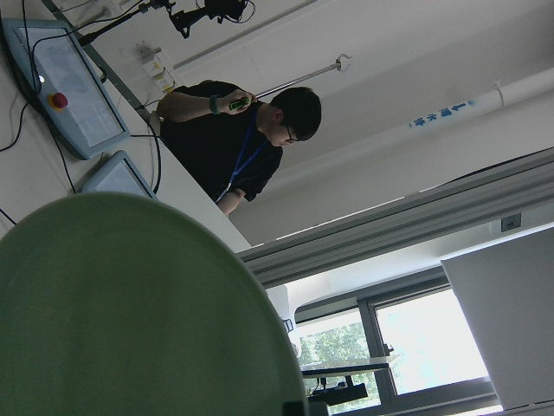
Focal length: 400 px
Query: Is the distance from the camera to the seated person at x=233, y=130 smaller than the distance from the camera to the surface at x=515, y=125?
Result: yep
Query: Kindly provide the distance between the seated person at x=233, y=130 and the surface at x=258, y=127.
Result: roughly 0.10 metres
Query: Estimate how far from the lens the surface at x=439, y=127 is.
Result: roughly 2.34 metres
Query: From this vantage point, how far off is the surface at x=460, y=225?
Result: roughly 0.47 metres
